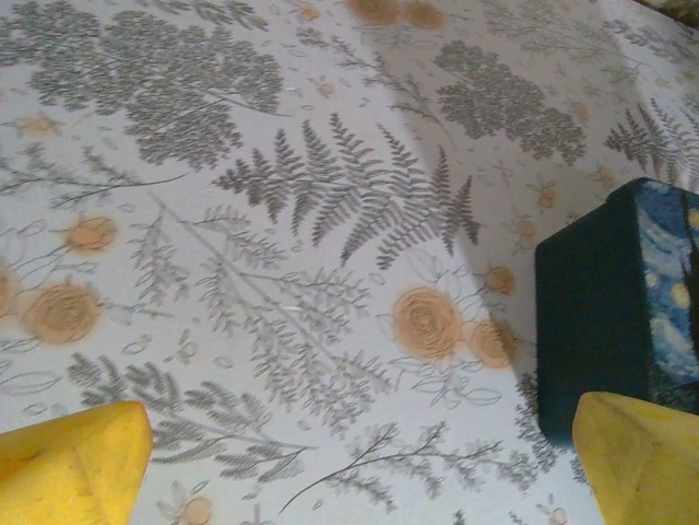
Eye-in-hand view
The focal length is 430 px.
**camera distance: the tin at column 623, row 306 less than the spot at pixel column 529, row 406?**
yes

